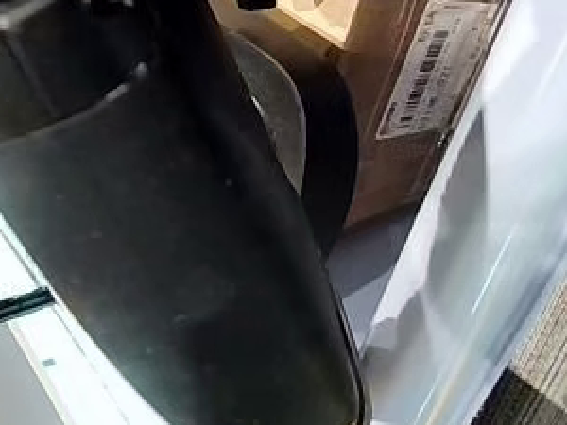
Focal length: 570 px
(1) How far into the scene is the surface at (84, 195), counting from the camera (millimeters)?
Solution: approximately 67 mm
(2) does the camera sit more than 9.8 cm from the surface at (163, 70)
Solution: no
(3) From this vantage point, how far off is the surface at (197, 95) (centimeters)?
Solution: approximately 6.5 cm
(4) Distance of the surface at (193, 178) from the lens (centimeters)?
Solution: approximately 7.0 cm
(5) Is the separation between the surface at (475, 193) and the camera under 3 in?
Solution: no
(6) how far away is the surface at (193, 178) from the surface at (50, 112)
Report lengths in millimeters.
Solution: approximately 19 mm
